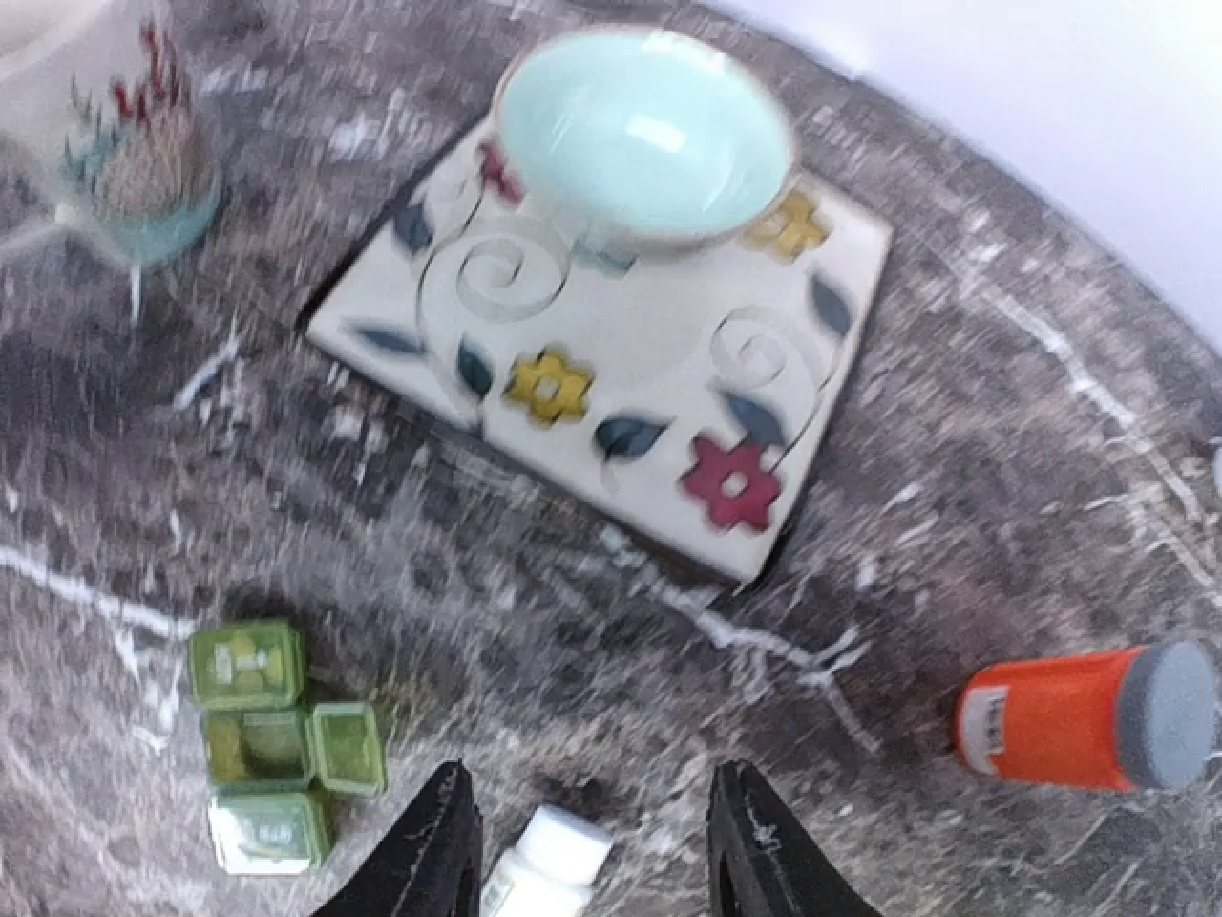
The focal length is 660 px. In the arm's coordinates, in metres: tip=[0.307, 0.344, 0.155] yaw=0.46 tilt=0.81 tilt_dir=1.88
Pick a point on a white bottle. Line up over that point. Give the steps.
White bottle: pixel (556, 862)
Going straight down, the gripper lands at: (537, 736)
Error right in the picture: about 0.004 m
Error up in the picture: about -0.041 m
Picture right, in the arm's axes = (cos(yaw), sin(yaw)) = (cos(0.46), sin(0.46)) = (0.896, 0.444)
Picture up, in the arm's axes = (-sin(yaw), cos(yaw)) = (-0.444, 0.896)
Move = error right * picture right + error up * picture up = 0.004 * (0.896, 0.444) + (-0.041) * (-0.444, 0.896) = (0.022, -0.035) m
New position = tip + move = (0.307, 0.344) + (0.022, -0.035) = (0.329, 0.309) m
Distance to move = sqrt(0.022^2 + (-0.035)^2) = 0.041 m
Lined up before the move (within 0.02 m)? 0.041 >= 0.02, so no
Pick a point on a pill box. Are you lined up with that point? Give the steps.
Pill box: pixel (270, 747)
Going straight down, the gripper lands at: (537, 736)
Error right in the picture: about -0.098 m
Error up in the picture: about -0.011 m
Picture right, in the arm's axes = (cos(yaw), sin(yaw)) = (cos(0.46), sin(0.46)) = (0.896, 0.444)
Picture up, in the arm's axes = (-sin(yaw), cos(yaw)) = (-0.444, 0.896)
Move = error right * picture right + error up * picture up = -0.098 * (0.896, 0.444) + (-0.011) * (-0.444, 0.896) = (-0.083, -0.053) m
New position = tip + move = (0.307, 0.344) + (-0.083, -0.053) = (0.224, 0.291) m
Distance to move = sqrt((-0.083)^2 + (-0.053)^2) = 0.098 m
Lined up (within 0.02 m)? 0.098 >= 0.02, so no
